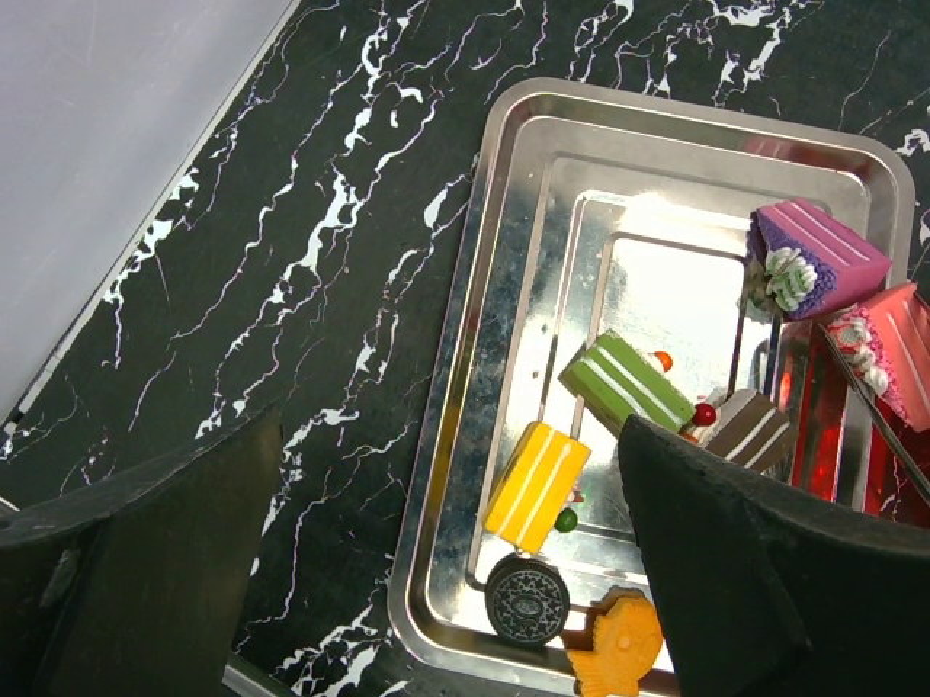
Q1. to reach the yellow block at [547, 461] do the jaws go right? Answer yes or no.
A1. yes

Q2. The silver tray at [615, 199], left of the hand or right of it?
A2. Right, no doubt.

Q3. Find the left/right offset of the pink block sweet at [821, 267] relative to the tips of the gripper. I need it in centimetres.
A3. Close to 19.3 centimetres to the right.

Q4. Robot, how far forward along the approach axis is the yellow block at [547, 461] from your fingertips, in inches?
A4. About 2.7 inches.

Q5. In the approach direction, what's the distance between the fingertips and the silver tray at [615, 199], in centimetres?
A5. 21.4 centimetres.

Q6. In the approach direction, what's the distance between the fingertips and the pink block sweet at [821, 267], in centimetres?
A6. The pink block sweet at [821, 267] is 14.4 centimetres ahead.

